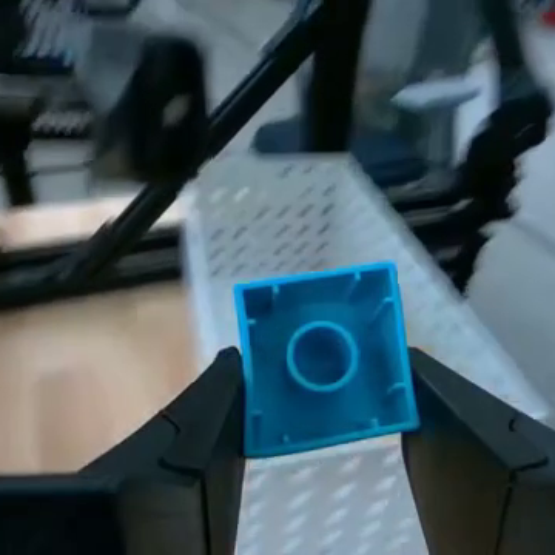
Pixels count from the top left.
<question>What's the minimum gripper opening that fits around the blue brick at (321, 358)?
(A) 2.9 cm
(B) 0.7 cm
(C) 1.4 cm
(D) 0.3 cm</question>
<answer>(A)</answer>
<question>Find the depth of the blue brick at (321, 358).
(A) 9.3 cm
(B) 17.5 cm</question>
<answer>(A)</answer>
